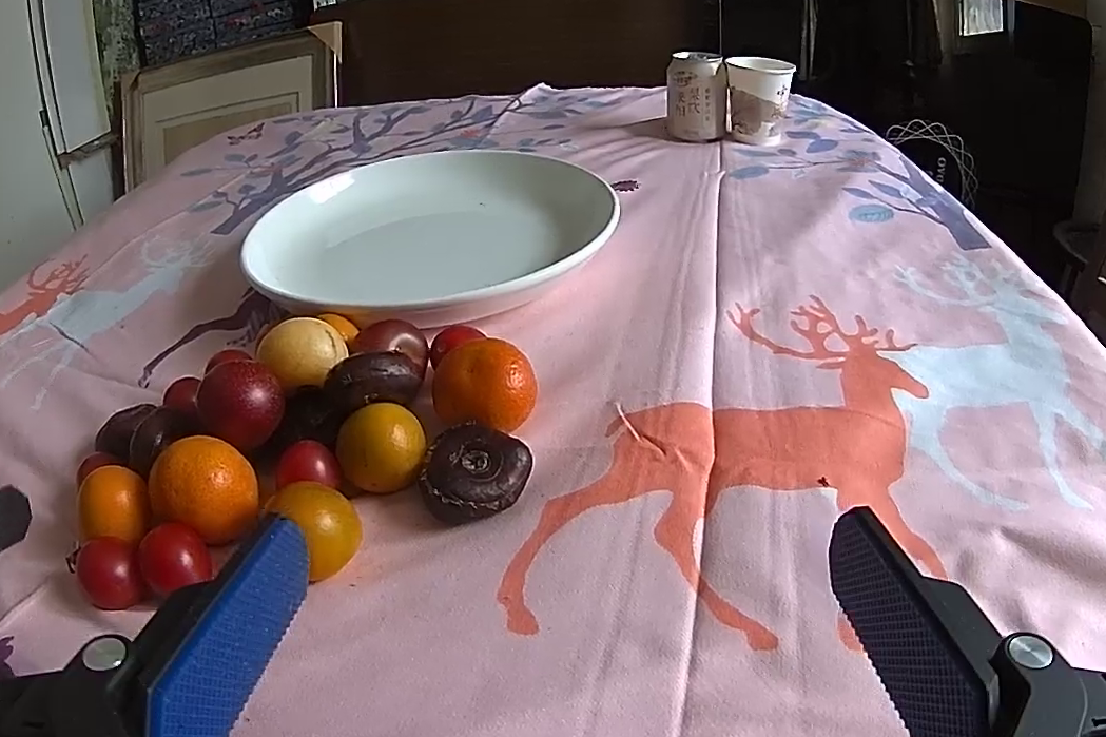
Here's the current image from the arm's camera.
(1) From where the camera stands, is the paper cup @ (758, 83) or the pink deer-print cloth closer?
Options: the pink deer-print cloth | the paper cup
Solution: the pink deer-print cloth
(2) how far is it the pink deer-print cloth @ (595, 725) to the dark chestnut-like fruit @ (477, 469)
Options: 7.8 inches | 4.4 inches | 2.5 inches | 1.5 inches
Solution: 4.4 inches
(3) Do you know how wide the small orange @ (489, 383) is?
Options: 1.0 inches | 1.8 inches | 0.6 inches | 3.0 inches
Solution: 1.8 inches
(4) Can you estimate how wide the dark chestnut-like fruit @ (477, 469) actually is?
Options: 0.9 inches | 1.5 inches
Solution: 1.5 inches
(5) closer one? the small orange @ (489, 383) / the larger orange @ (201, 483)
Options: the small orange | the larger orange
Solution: the larger orange
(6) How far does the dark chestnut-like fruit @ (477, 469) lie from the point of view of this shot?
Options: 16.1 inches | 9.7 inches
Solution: 9.7 inches
